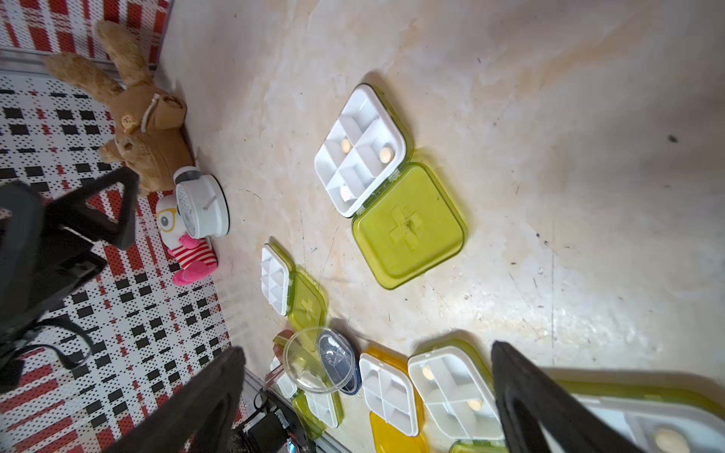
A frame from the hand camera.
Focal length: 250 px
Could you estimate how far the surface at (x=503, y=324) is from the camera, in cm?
17.4
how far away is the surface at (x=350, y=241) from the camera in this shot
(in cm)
26.3
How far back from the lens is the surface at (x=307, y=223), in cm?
30.9
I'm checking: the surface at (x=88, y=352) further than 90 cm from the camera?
No
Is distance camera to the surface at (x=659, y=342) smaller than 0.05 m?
No
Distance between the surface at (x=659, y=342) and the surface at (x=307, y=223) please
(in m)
0.287
